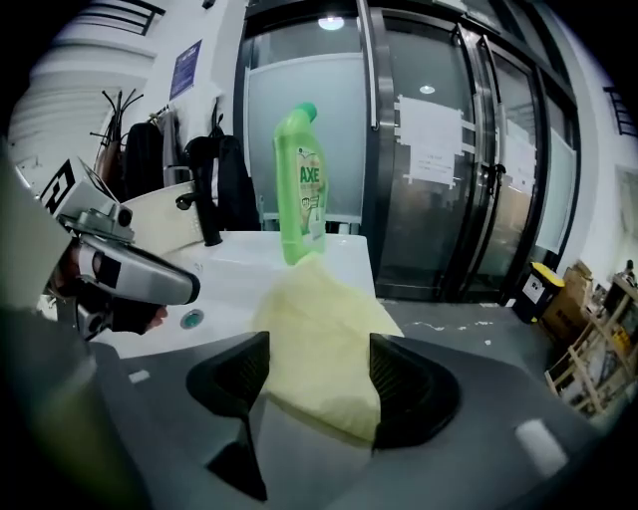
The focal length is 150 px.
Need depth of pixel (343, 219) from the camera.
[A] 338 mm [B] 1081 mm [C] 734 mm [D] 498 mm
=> B
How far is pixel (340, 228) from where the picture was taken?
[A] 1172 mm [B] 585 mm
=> A
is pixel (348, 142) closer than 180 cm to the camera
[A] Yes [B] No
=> A
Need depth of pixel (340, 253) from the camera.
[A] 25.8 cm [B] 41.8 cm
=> A
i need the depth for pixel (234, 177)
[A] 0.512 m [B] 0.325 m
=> A
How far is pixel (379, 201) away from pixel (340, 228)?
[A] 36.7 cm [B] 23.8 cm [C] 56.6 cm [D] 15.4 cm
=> A
